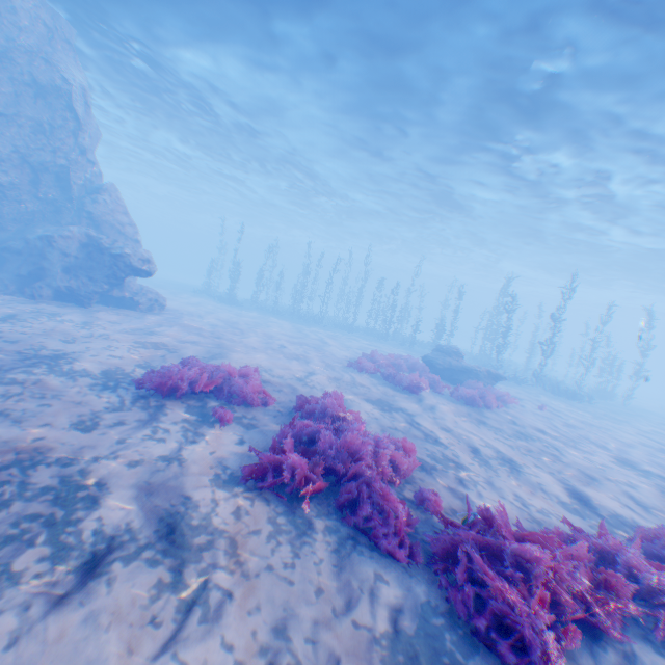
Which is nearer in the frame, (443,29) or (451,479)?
(451,479)

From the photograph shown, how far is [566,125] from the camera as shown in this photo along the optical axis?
14.9 m

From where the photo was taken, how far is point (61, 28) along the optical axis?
15656mm

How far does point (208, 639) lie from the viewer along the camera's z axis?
8.57ft

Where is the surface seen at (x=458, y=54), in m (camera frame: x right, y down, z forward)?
(4.73, -10.40, 12.45)

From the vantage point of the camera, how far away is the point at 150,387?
6.62 m

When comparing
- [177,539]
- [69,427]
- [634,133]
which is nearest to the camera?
[177,539]

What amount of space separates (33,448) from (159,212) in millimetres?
88022

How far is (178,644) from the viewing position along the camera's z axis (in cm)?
253

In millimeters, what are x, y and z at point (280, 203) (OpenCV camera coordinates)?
(-6574, -16207, 41656)

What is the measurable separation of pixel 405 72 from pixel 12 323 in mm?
16838

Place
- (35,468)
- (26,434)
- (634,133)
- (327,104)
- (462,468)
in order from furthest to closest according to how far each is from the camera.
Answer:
(327,104)
(634,133)
(462,468)
(26,434)
(35,468)

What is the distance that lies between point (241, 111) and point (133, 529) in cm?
2371

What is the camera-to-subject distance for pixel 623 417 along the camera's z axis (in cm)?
1952

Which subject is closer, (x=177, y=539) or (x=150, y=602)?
(x=150, y=602)

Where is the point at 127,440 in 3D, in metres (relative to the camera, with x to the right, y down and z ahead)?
(-3.13, 1.64, 5.07)

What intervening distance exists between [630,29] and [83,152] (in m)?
21.9

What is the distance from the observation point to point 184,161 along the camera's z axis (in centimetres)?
3391

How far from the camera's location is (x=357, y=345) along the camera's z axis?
23.1m

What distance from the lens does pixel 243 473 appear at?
4668 mm

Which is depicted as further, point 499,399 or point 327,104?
point 327,104

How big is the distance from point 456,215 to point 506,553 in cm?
3111

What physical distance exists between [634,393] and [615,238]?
25.9 m
